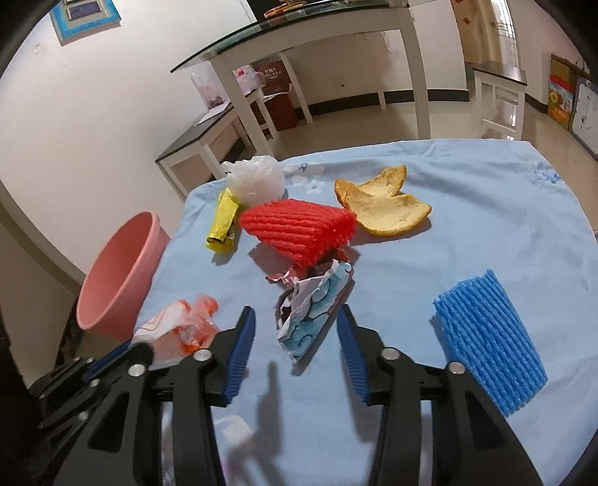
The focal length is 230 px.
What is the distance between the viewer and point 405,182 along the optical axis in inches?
7.82

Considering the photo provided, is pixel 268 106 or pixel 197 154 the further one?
pixel 268 106

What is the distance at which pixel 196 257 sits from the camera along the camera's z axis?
9.74 inches

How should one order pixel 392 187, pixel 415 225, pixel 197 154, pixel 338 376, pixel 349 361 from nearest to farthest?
pixel 349 361
pixel 338 376
pixel 415 225
pixel 392 187
pixel 197 154

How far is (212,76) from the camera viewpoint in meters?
1.219

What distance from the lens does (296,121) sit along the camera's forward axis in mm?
1659

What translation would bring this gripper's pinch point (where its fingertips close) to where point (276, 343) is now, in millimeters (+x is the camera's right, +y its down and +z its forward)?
(-16, 28, 27)

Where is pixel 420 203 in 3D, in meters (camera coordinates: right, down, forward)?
(0.102, -0.041, 0.167)

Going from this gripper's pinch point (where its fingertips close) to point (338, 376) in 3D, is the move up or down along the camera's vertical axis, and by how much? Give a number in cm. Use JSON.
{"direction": "down", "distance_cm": 4.1}

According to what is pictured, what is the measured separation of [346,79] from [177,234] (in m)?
1.809

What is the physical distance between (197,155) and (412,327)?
1.422 meters

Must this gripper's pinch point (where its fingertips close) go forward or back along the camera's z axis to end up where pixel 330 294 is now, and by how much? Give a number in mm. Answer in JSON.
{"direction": "forward", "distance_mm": 19}

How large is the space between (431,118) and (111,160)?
187.4 centimetres

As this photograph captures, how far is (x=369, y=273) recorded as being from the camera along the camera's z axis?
0.539 feet

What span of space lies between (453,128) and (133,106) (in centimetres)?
182.6

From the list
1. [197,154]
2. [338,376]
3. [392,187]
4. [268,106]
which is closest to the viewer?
[338,376]

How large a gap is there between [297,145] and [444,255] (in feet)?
4.864

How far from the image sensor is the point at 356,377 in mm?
79

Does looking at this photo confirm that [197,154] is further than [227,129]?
No

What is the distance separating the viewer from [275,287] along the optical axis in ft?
0.612

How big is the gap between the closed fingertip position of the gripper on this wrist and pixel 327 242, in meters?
0.052

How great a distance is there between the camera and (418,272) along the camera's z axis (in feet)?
0.489

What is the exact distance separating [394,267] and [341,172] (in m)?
0.126

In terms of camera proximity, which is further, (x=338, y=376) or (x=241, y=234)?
(x=241, y=234)

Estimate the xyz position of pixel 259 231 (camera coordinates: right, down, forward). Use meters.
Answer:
(-0.029, -0.016, 0.172)

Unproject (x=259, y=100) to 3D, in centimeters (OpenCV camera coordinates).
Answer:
(-27.7, -112.1, 139.6)

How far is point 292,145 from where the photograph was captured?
4.769ft
